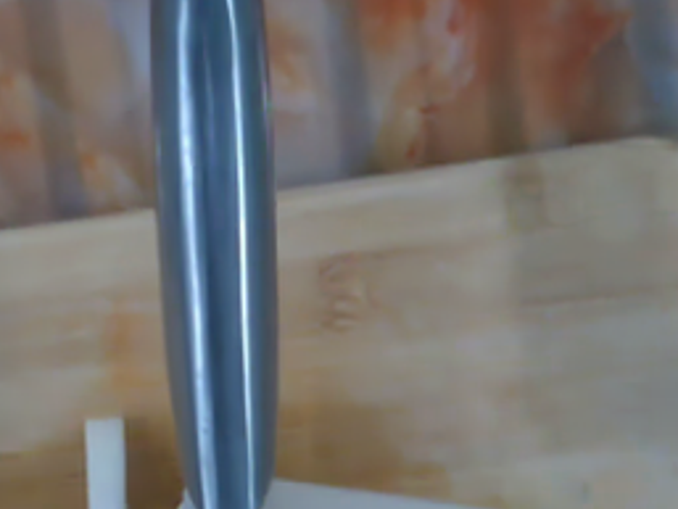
What depth would a depth sensor at the camera report for the knife @ (215, 225), in m? No need to be exact.
0.16
How far away from the viewer does the thin cut slice @ (104, 507) sit, in m? No need to be exact.
0.28
Kindly provide the distance between the thin cut slice @ (104, 507) and the point at (109, 349). [m] No need to be exact.
0.04
quick q: the point at (594, 178) under 0.6 meters from the cam? Write 1 for yes and 0 for no.
1
Where along the depth axis is the point at (378, 251), counting from the camera, in m? No need to be exact.
0.31
